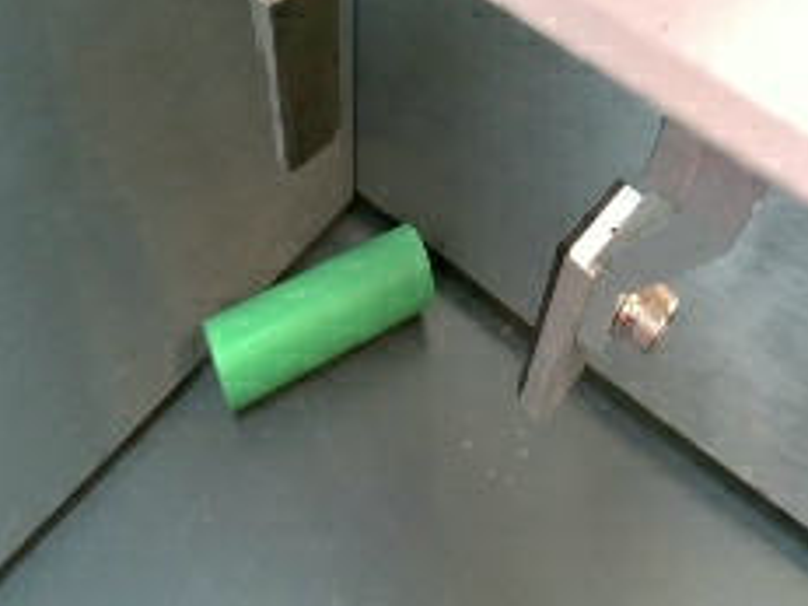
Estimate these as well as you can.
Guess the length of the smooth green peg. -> 10.0 centimeters.
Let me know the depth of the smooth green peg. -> 23.7 centimeters.
